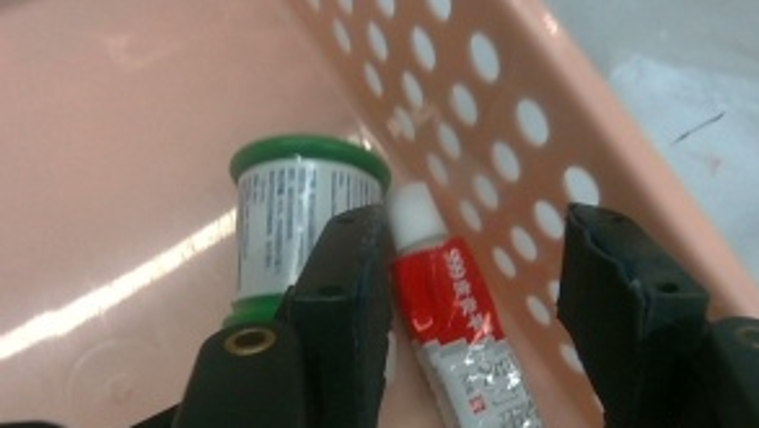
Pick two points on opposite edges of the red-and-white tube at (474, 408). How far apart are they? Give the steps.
Physical size ≈ 2.3 cm
Endpoints: (445, 421), (527, 387)
Size in pixels = √((527 - 445)² + (421 - 387)²) = 89 px
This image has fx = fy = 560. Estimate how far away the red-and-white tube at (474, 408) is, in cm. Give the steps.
Distance from the camera = focal length · physical size / size in pixels = 560 · 2.3 / 89 = 14.5 cm
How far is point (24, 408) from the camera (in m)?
0.14
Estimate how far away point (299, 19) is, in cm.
16.9
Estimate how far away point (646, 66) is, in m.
0.19
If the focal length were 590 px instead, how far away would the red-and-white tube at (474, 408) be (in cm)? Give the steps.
Distance from the camera = focal length · physical size / size in pixels = 590 · 2.3 / 89 = 15.2 cm
